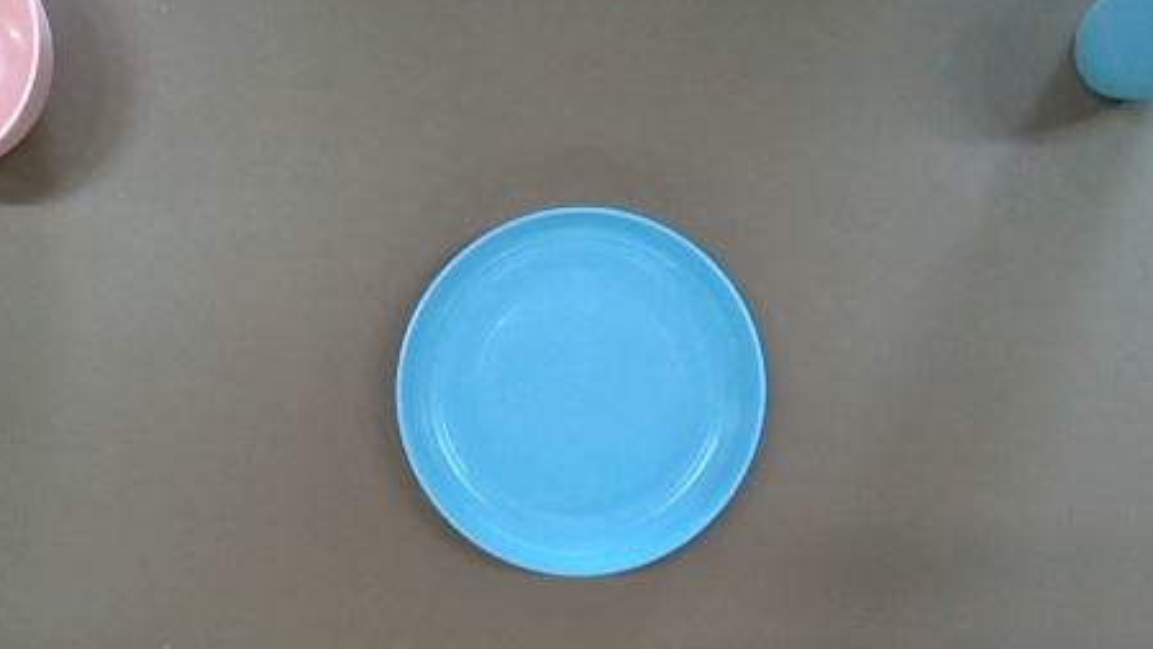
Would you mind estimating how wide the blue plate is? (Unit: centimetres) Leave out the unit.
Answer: 19.9
